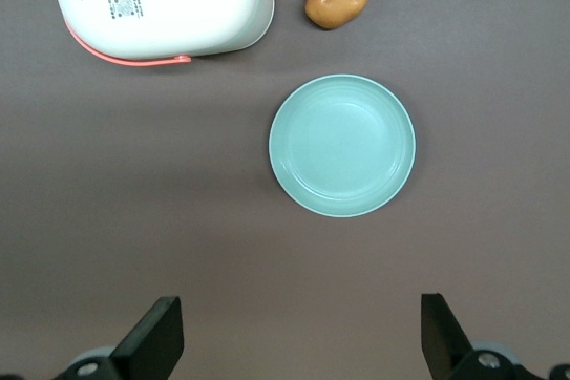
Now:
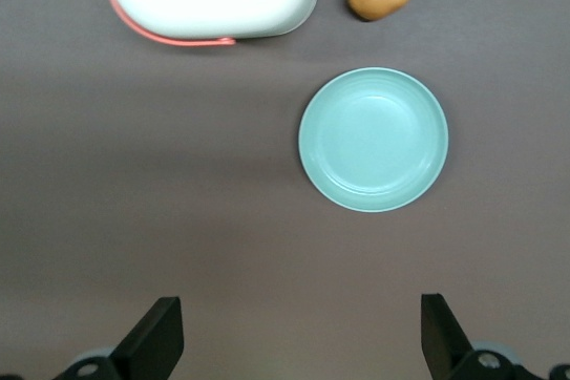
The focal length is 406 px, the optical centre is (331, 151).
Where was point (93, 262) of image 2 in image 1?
[77, 285]
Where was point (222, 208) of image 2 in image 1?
[199, 223]
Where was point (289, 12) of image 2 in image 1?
[238, 26]
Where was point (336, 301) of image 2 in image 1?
[320, 309]
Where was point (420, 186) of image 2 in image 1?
[392, 188]
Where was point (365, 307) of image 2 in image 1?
[349, 312]
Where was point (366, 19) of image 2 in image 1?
[326, 28]
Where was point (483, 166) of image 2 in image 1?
[454, 164]
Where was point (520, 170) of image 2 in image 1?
[491, 166]
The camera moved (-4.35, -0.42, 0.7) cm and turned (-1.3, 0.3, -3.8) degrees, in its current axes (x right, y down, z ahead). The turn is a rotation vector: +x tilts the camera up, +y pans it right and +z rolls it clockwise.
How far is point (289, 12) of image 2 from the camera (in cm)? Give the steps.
In image 1: (238, 26)
Lens distortion: small
Without the rotation = (238, 26) rotated by (1.3, -0.3, 3.8) degrees = (244, 10)
Shift in x = 244 - 289 = -45 px
Pixels from centre = 244 - 331 = -87 px
Depth = (focal length * move right - pixels from centre * move ahead) / shift = (406 * (-4.35) - (-87) * 0.7) / (-45) = (-1766.1 - (-60.9)) / (-45) = -1705.2 / (-45) = 37.9 cm
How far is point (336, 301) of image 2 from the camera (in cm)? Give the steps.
In image 1: (320, 309)
Lens distortion: small
Without the rotation = (320, 309) rotated by (1.3, -0.3, 3.8) degrees = (308, 297)
Shift in x = 308 - 336 = -28 px
Pixels from centre = 308 - 331 = -23 px
Depth = (focal length * move right - pixels from centre * move ahead) / shift = (406 * (-4.35) - (-23) * 0.7) / (-28) = (-1766.1 - (-16.1)) / (-28) = -1750 / (-28) = 62.5 cm
